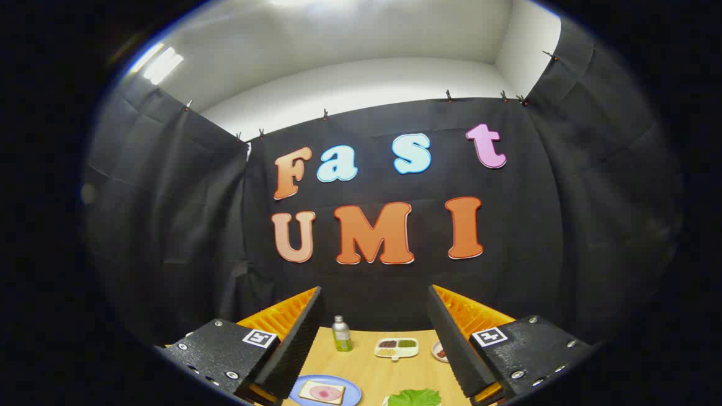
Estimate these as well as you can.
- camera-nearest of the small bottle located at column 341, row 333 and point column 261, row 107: the small bottle located at column 341, row 333
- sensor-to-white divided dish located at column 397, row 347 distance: 0.587 m
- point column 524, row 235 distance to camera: 0.739 m
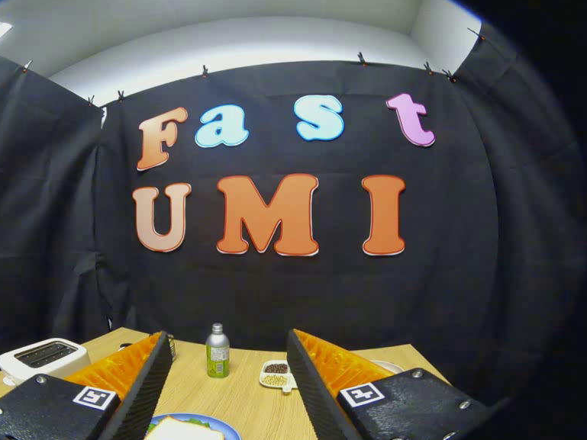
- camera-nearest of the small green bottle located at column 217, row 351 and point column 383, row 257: the small green bottle located at column 217, row 351
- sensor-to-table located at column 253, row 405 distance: 0.441 m
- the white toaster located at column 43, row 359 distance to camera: 0.226 m
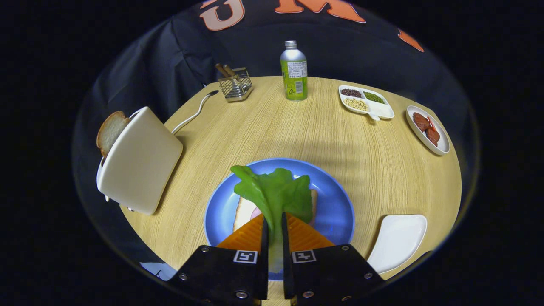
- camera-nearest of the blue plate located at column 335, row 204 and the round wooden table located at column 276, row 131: the blue plate
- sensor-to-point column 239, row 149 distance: 0.284 m
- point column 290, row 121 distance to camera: 0.314 m
